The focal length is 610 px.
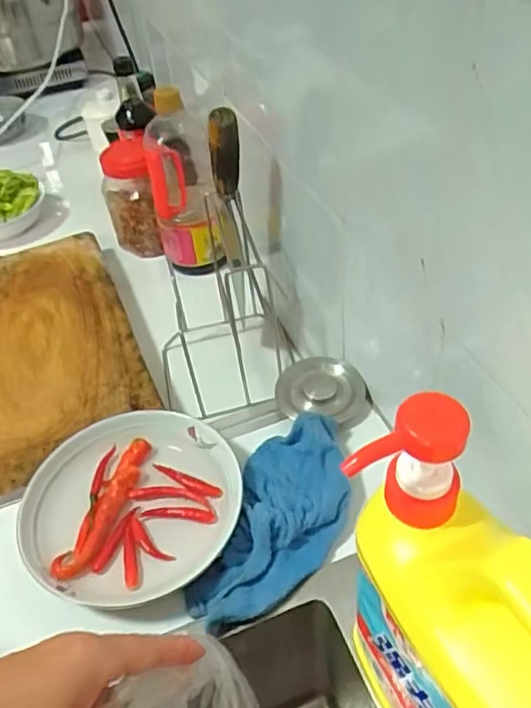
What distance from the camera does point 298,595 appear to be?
455mm

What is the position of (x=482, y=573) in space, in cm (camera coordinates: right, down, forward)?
(8.4, 8.5, 23.8)

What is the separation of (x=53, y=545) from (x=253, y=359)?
1.361ft

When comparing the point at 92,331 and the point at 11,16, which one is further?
the point at 11,16

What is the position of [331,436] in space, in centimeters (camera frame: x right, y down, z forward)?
(5.6, 7.0, 52.3)

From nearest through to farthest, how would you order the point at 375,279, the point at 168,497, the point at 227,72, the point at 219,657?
the point at 219,657 → the point at 168,497 → the point at 375,279 → the point at 227,72

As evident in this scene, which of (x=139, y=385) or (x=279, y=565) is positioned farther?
(x=139, y=385)

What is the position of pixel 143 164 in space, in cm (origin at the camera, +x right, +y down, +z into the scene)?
(-16.5, -25.7, 83.2)

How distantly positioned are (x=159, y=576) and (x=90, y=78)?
4.156 ft

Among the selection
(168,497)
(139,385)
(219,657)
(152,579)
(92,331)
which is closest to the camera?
(219,657)

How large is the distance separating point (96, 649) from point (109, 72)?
132.2cm

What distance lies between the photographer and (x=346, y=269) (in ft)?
2.070

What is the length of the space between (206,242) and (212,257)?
0.035 metres

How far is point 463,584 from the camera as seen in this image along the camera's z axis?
0.793 feet

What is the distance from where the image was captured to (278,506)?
483 mm

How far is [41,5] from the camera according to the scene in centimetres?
122.1

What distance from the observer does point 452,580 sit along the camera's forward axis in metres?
0.246

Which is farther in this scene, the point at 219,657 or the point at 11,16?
the point at 11,16

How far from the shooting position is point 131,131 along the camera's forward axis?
2.939 ft

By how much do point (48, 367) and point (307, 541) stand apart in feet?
1.407

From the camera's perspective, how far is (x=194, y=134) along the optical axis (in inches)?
32.57

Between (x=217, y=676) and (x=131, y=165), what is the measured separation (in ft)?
2.232

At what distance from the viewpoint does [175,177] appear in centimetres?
85.7
